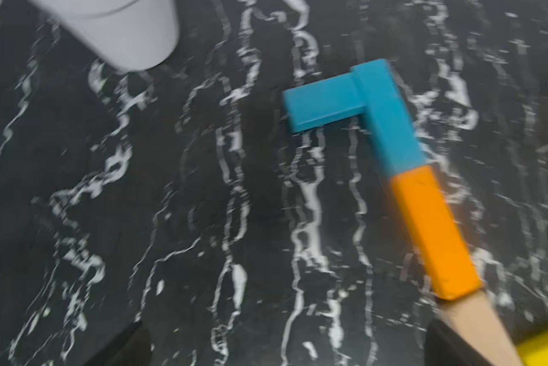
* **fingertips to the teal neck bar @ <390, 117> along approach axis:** 15 cm
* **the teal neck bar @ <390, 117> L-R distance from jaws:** right: 8 cm
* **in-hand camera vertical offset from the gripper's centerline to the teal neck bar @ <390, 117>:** up: 3 cm
